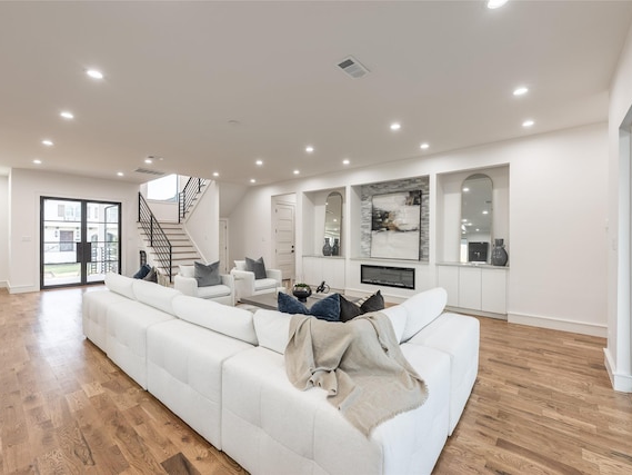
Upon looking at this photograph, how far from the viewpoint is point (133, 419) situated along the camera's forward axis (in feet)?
6.98

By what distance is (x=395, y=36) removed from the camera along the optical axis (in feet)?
7.53

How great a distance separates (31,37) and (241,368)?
2.87 m

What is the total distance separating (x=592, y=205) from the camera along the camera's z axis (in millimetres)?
4190

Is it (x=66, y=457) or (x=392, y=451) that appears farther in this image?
(x=66, y=457)

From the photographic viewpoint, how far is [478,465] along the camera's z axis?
1.79m

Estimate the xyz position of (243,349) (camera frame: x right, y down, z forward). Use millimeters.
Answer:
(-459, 709, 1907)

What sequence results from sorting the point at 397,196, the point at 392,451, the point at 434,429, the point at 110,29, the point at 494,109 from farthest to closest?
the point at 397,196 > the point at 494,109 > the point at 110,29 > the point at 434,429 > the point at 392,451

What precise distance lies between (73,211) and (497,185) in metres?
9.49

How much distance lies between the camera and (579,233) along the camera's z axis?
4.27 metres

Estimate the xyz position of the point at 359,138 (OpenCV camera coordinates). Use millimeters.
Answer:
(652, -1507, 4665)

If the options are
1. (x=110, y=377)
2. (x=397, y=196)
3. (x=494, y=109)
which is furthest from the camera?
(x=397, y=196)

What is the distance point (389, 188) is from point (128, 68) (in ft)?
16.7

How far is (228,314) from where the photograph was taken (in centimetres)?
216

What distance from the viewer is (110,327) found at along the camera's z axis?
116 inches

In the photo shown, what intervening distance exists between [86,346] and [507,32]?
5.08 m

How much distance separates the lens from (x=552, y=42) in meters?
2.42

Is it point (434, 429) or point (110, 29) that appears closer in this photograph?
point (434, 429)

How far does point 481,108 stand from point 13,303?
8404 mm

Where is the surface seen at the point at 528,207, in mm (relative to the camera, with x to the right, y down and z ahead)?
(3157, -446, 4645)

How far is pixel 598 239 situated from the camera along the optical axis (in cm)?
416

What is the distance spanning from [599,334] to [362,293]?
12.0ft

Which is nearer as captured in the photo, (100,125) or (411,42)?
(411,42)
